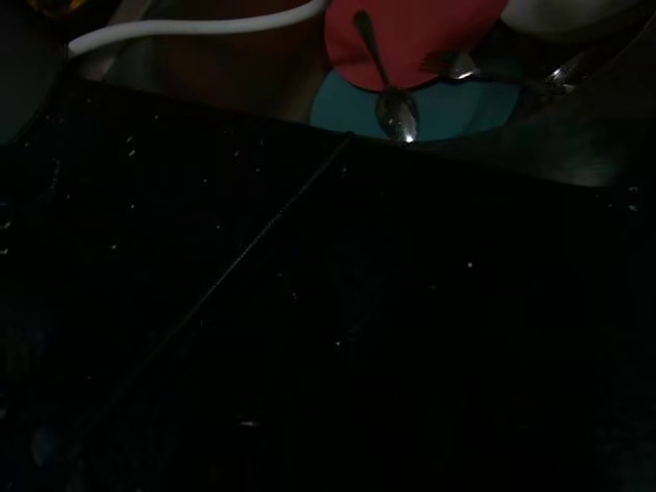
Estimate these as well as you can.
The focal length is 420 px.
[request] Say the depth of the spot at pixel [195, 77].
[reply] 37.6 centimetres or so.
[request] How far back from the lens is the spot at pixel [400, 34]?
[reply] That's 45.4 centimetres.
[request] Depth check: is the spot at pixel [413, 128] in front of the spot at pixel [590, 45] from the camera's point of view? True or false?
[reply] False.
